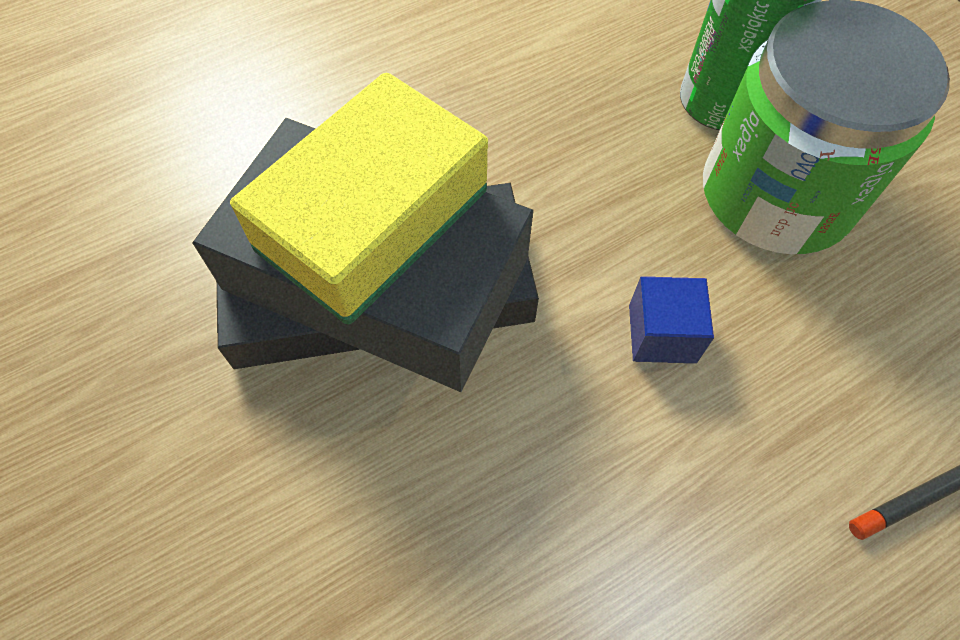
Of the sponge seen at column 364, row 195 and the cube seen at column 670, row 320, which sits deeper in the scene? Reply in plain English.
For the sponge seen at column 364, row 195 versus the cube seen at column 670, row 320, the deeper object is the cube.
Distance between the cube seen at column 670, row 320 and the jar seen at column 823, row 124 please
Reply in plain English.
The vector from the cube seen at column 670, row 320 to the jar seen at column 823, row 124 has a length of 108 millimeters.
Which is closer to the camera if you compare the spot at pixel column 807, row 288 and the jar seen at column 823, row 124? Reply in plain English.
In the comparison between the spot at pixel column 807, row 288 and the jar seen at column 823, row 124, the closer to the camera is the jar seen at column 823, row 124.
Is the spot at pixel column 156, row 87 further away from the camera than the spot at pixel column 759, row 175? Write 1 for yes and 0 for no.
1
For this image, determine the depth of the spot at pixel column 882, row 168. Reply in plain English.
The camera depth at the spot at pixel column 882, row 168 is 337 millimeters.
